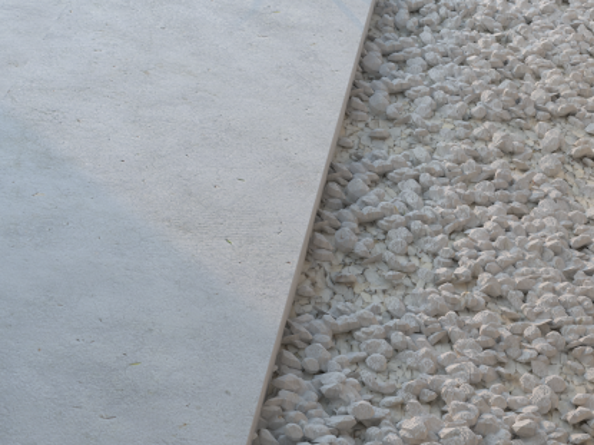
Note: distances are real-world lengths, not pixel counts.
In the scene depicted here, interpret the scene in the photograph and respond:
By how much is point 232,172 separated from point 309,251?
0.25 meters

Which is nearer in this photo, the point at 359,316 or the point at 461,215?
the point at 359,316

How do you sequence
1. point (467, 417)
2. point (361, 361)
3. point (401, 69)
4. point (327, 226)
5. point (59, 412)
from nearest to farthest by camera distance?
point (59, 412), point (467, 417), point (361, 361), point (327, 226), point (401, 69)

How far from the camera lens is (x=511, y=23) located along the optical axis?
4118mm

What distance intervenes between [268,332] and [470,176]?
3.21 feet

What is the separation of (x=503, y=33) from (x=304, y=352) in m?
1.69

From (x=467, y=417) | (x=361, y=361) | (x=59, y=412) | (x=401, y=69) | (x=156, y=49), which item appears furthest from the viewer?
(x=401, y=69)

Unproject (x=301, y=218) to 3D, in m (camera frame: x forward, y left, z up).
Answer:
(2.93, -0.01, 0.01)

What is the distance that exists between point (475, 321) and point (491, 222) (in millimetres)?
390

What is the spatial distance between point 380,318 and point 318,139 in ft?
1.92

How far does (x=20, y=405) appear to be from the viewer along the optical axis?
2338 mm

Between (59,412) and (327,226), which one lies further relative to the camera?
(327,226)

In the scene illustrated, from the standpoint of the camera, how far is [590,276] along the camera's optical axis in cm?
304

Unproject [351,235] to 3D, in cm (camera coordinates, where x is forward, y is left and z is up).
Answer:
(302, -13, -3)

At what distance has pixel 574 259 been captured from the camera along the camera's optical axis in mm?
3067

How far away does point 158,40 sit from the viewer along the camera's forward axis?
3509 mm

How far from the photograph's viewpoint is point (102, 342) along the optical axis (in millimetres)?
2504

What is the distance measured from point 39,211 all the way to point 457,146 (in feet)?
3.78

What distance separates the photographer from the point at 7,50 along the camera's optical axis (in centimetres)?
336

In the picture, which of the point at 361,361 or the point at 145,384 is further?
the point at 361,361

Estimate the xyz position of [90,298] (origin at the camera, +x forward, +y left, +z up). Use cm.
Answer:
(261, 41, -15)

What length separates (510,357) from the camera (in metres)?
2.78

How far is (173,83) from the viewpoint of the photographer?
3340 millimetres
